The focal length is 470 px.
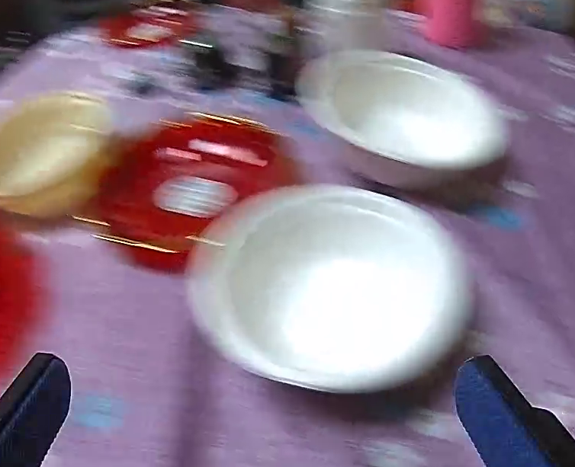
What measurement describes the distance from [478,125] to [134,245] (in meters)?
0.28

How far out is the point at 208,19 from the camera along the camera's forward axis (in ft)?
2.23

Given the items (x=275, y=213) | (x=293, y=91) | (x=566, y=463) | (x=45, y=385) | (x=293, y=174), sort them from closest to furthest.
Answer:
(x=566, y=463)
(x=45, y=385)
(x=275, y=213)
(x=293, y=174)
(x=293, y=91)

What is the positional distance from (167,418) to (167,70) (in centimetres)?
46.1

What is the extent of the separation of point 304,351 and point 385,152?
0.14 metres

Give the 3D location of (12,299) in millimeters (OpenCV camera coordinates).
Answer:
(-193, 48, 288)

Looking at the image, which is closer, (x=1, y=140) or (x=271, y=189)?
(x=271, y=189)

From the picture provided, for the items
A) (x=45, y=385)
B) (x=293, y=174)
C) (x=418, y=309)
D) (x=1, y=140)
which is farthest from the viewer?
(x=1, y=140)

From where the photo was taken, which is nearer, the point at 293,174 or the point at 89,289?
the point at 89,289

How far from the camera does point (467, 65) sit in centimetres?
52.2

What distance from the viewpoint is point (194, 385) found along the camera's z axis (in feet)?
0.79

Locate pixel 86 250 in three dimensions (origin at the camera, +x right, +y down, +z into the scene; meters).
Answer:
(-0.148, 0.013, 0.324)

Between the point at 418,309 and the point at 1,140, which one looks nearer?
the point at 418,309

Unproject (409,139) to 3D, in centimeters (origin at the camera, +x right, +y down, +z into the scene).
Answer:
(10.5, -8.0, 38.8)

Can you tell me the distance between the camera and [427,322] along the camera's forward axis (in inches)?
8.64

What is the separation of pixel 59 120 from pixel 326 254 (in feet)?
1.00

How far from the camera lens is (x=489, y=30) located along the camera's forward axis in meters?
0.62

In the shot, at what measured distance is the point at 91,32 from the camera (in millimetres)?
725

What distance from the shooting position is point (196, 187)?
0.37m

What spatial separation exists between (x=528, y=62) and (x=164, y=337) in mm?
551

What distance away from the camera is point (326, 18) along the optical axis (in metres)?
0.46

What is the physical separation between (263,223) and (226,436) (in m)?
0.12

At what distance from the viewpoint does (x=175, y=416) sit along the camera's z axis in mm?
228
